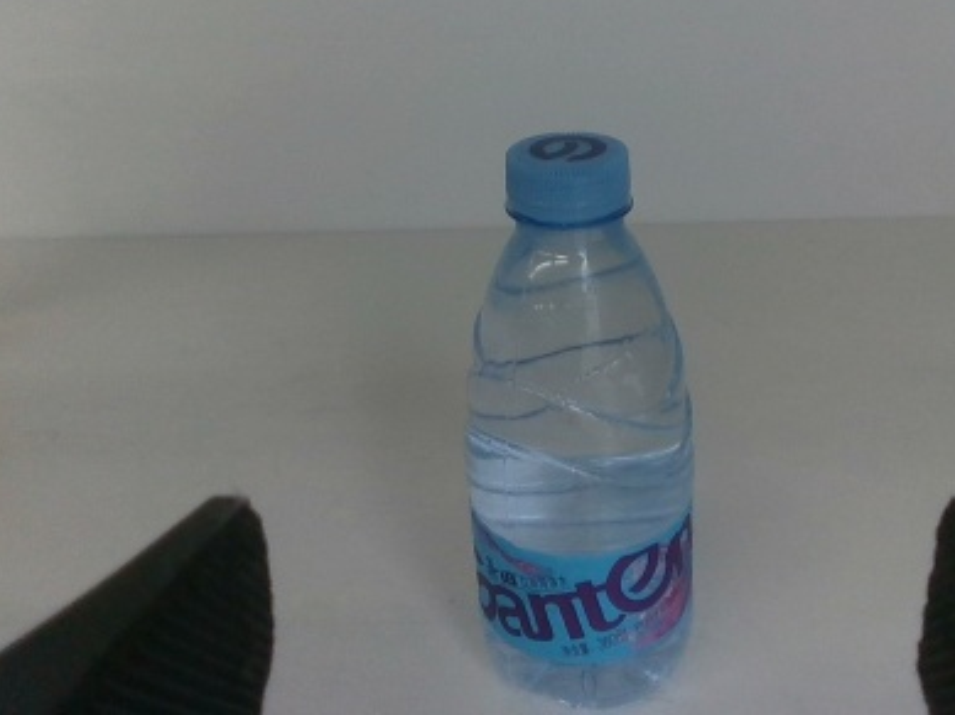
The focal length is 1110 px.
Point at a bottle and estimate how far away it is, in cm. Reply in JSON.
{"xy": [578, 399], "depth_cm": 27.3}
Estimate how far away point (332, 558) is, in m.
0.388
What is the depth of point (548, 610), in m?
0.295
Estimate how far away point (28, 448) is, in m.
0.461
